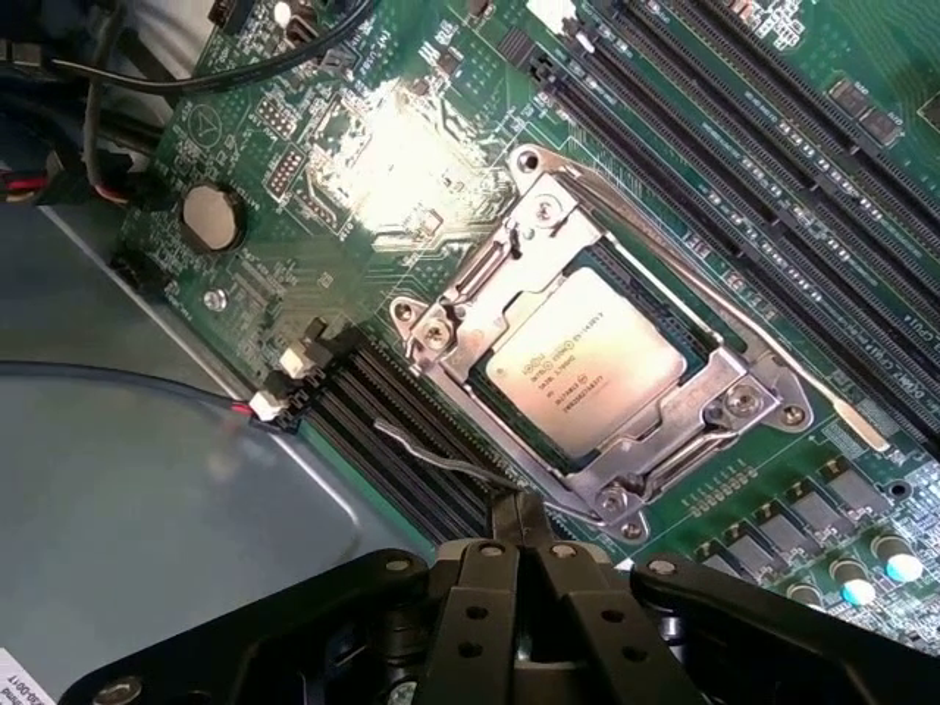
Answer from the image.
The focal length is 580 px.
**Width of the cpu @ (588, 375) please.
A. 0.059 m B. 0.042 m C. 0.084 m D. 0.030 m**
B

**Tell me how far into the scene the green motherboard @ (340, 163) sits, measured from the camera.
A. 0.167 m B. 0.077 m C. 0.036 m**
A

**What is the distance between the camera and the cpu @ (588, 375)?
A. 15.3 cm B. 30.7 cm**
A

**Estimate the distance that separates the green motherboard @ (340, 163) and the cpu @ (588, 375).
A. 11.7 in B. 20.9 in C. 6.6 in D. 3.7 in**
D

